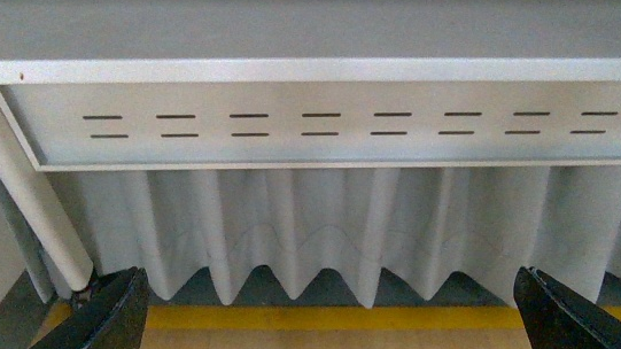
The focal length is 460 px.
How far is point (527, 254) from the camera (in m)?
0.71
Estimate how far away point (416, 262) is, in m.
0.81
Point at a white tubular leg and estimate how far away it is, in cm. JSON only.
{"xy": [28, 185], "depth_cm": 57.6}
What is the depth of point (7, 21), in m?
0.44
